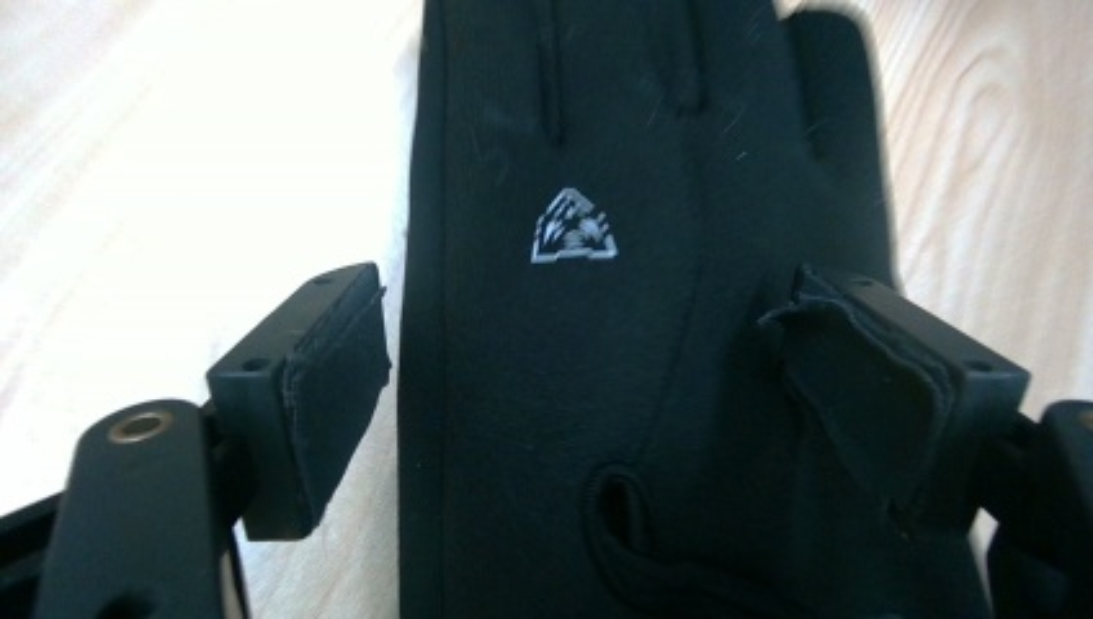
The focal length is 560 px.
The breadth of the small white logo @ 576,230 is about 1.5 cm.
Measured from the camera, the small white logo @ 576,230 is 11.5 cm away.
